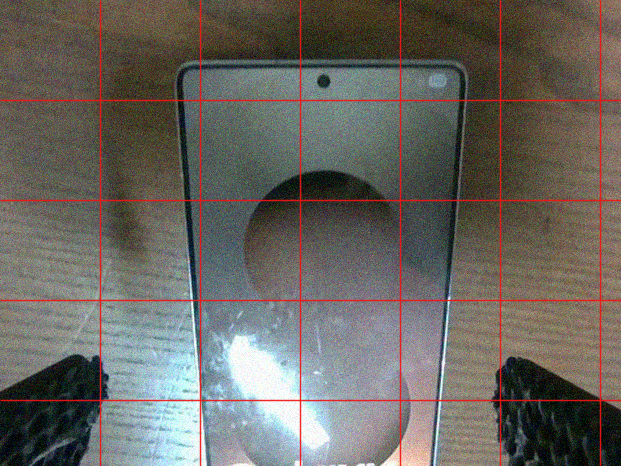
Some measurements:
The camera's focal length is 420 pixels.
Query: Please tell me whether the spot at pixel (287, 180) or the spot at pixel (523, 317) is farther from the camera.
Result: spot at pixel (523, 317)
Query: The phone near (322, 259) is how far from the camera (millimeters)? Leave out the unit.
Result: 131
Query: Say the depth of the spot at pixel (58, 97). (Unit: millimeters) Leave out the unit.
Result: 111
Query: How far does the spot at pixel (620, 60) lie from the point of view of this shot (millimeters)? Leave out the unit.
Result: 126
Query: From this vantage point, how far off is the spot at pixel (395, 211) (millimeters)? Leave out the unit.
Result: 129
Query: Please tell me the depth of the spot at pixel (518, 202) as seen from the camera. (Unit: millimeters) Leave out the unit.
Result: 134
